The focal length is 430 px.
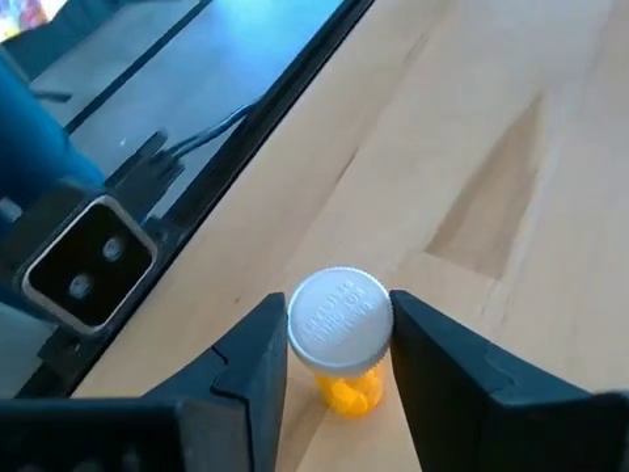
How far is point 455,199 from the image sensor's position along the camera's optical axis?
0.627ft

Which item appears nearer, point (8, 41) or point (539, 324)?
point (539, 324)

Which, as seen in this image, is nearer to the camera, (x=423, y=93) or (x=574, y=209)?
(x=574, y=209)

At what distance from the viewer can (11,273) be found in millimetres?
139

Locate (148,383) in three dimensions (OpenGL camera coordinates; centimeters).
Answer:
(-6.5, -5.8, -16.5)

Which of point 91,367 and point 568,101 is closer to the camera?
point 91,367

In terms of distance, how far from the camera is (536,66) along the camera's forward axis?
0.23m

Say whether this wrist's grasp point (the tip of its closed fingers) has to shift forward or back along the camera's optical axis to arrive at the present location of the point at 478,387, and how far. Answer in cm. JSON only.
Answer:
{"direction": "back", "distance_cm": 4.7}

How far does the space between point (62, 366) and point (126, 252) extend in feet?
0.18

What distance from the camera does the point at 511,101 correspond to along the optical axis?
219 mm

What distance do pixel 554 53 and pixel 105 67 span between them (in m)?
2.09

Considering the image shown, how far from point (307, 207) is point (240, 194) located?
0.121ft

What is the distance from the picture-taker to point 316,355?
9.8 cm

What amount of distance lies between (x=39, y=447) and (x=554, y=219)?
19.0 centimetres

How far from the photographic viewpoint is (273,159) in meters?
0.22

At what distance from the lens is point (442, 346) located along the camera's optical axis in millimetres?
75

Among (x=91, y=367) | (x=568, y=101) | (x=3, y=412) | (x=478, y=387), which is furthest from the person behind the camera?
(x=568, y=101)

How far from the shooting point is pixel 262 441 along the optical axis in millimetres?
69

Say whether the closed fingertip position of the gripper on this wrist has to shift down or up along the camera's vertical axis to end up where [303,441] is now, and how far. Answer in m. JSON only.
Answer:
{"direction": "down", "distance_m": 0.051}

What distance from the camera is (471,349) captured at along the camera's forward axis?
0.07m

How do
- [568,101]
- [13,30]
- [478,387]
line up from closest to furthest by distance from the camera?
[478,387] → [568,101] → [13,30]

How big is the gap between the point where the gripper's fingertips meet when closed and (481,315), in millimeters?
75

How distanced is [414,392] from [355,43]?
240mm

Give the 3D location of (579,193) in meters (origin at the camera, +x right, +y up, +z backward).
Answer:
(0.113, 0.018, -0.182)

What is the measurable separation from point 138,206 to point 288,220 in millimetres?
68

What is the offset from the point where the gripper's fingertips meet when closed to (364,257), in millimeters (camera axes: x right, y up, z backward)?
(14, 9, -72)

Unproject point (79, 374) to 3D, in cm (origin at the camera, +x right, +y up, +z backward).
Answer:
(-9.8, -5.7, -17.3)
